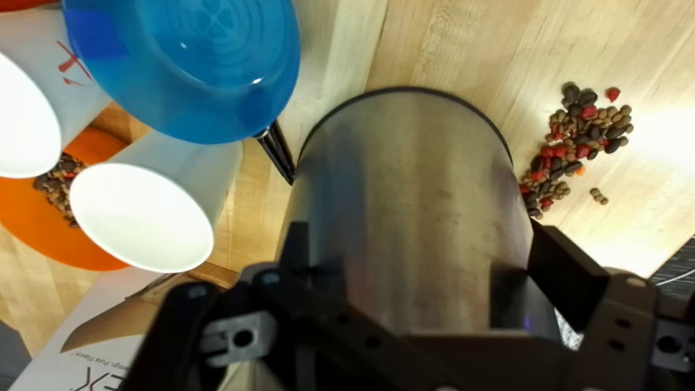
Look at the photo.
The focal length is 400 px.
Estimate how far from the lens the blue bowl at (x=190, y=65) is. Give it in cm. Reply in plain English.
The range from the camera to the blue bowl at (x=190, y=65) is 25.5 centimetres.
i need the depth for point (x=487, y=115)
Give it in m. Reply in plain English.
The camera is separated from point (x=487, y=115) by 0.251 metres.
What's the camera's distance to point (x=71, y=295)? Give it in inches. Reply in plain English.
In camera coordinates, point (x=71, y=295) has a depth of 17.4 inches.
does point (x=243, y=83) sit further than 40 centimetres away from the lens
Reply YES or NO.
NO
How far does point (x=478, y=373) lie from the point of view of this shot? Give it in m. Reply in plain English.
Point (x=478, y=373) lies at roughly 0.083 metres from the camera.
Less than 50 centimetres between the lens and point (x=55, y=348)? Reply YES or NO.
YES
